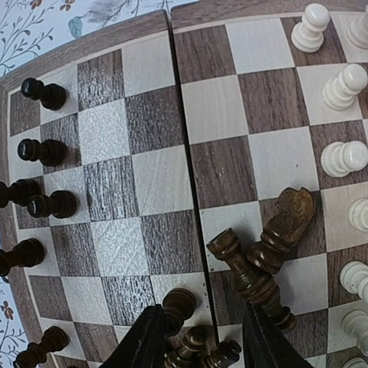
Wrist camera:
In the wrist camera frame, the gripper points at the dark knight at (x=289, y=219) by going up.
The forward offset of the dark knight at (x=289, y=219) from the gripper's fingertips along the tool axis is 0.02m.
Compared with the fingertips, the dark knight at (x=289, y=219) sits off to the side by 0.04m right.
